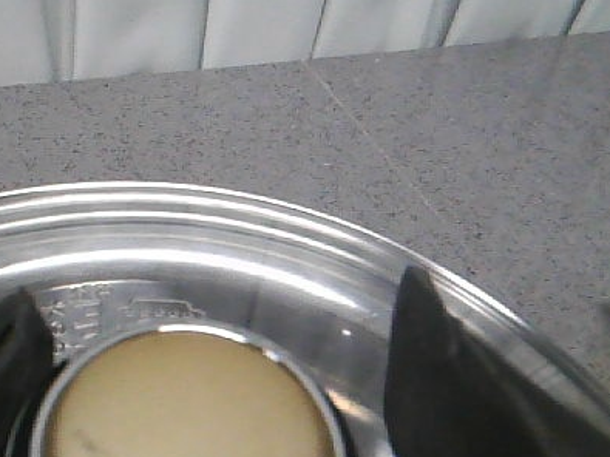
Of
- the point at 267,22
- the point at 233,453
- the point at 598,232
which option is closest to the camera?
the point at 233,453

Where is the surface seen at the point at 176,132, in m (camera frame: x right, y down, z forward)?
(-0.083, -0.062, 0.481)

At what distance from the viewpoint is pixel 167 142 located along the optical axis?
470 mm

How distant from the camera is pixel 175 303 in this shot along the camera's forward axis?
214 mm

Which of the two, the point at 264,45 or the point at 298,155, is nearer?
the point at 298,155

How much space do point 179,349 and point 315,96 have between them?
455 mm

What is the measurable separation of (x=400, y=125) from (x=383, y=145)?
3.1 cm

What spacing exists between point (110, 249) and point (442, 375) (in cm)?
13.4

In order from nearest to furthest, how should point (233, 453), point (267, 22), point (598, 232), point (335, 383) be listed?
1. point (233, 453)
2. point (335, 383)
3. point (598, 232)
4. point (267, 22)

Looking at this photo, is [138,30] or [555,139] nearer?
[138,30]

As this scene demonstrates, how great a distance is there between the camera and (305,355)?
22.0cm

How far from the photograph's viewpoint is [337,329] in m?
0.22

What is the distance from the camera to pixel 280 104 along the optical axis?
0.53 metres

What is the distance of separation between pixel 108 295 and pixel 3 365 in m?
0.12

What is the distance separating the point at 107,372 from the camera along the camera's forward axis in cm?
10.1

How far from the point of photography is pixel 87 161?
0.44 metres

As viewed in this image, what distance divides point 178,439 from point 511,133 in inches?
19.71

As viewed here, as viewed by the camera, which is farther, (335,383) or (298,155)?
(298,155)

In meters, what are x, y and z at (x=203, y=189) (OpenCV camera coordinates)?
(-0.031, -0.012, 0.228)

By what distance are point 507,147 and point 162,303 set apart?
384 mm

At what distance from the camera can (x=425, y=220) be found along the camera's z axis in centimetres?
46.2

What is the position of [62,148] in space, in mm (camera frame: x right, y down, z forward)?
(-146, -48, 444)

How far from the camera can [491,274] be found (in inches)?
17.24
